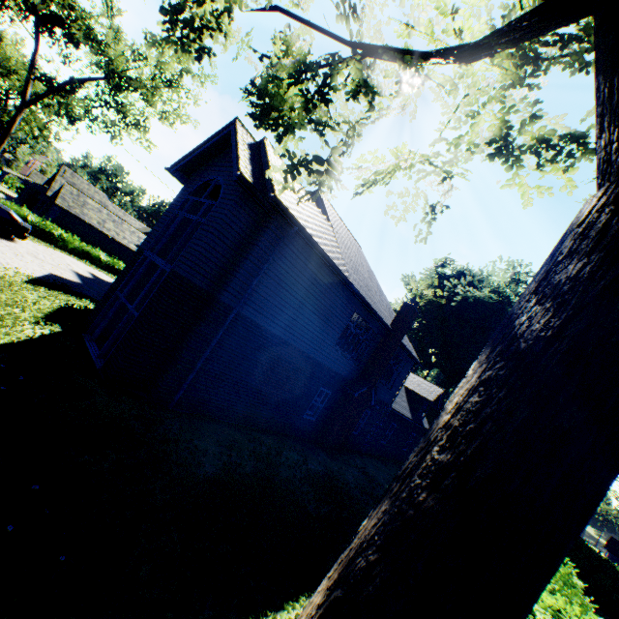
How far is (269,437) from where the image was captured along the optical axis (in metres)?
11.8

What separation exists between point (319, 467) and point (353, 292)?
7174 millimetres

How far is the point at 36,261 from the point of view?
54.6 feet

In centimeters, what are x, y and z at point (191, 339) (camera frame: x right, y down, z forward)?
(-347, 90, 915)

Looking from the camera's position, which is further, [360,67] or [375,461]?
[375,461]

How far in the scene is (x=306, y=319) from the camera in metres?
12.1

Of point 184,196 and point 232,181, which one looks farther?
point 184,196

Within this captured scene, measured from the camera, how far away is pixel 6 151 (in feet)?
229

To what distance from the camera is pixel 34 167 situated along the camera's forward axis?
72.1 metres

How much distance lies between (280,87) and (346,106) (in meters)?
1.40

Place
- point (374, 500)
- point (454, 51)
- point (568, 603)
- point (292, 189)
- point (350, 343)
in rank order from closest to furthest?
point (454, 51), point (292, 189), point (568, 603), point (374, 500), point (350, 343)

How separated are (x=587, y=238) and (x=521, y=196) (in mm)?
2110

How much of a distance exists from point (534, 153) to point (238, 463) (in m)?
9.22

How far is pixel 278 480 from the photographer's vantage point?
9484 mm

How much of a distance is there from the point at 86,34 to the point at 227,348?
2763 cm

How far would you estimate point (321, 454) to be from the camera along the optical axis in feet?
46.1

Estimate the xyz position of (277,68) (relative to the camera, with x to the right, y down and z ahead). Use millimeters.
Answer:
(-247, -1841, 2361)

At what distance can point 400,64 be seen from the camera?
2.53 meters

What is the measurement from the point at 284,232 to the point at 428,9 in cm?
787

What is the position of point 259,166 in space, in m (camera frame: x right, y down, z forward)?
(-1.62, -4.63, 10.04)

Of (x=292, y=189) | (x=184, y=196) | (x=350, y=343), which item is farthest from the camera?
(x=350, y=343)

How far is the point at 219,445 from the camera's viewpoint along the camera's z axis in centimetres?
867
